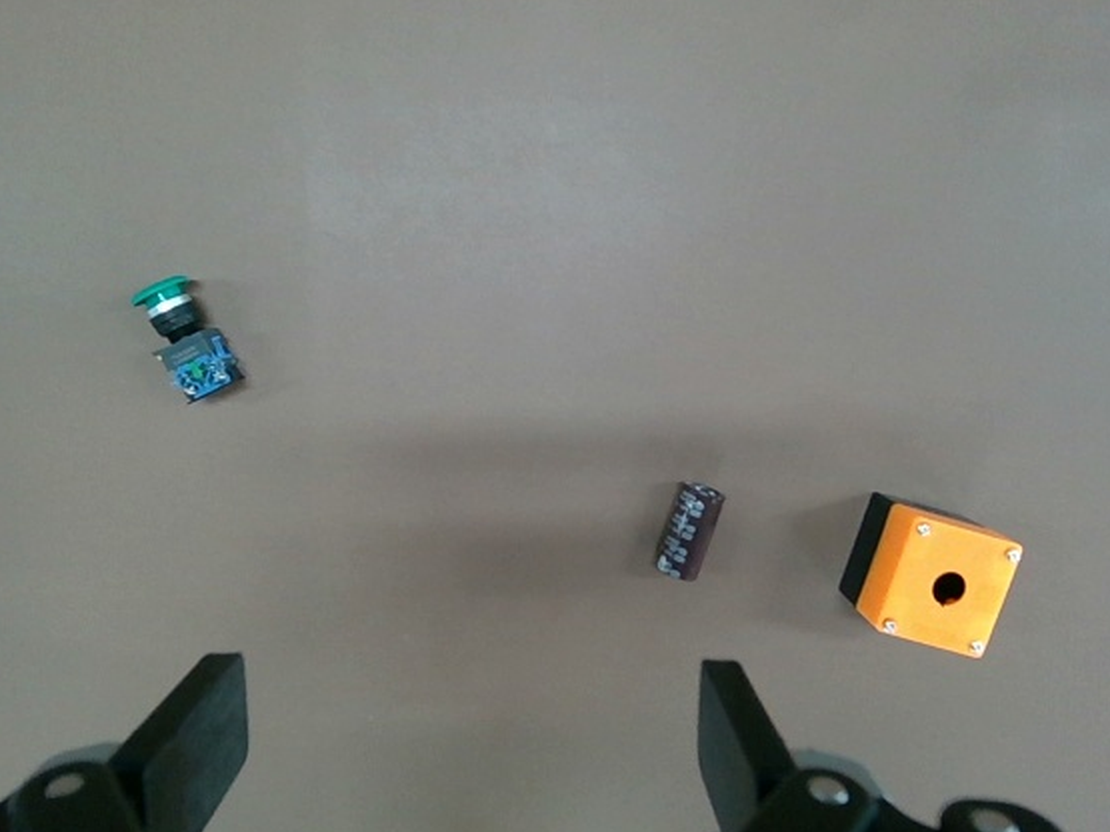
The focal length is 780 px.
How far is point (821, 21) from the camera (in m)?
0.494
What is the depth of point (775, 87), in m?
0.500
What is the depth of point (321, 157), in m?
0.509
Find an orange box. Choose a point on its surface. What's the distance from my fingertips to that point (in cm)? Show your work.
Where the fingertips would meet: at (480, 678), depth ≈ 16.4 cm
Orange box: at (929, 575), depth ≈ 47.9 cm
Forward = object depth − fingertip depth = 47.9 − 16.4 = 31.5 cm
Right of the fingertips ≈ 25.9 cm
Down from the fingertips ≈ 5.1 cm
Total distance = √(forward² + right² + down²) = √(31.5² + 25.9² + 5.1²) = 41.1 cm
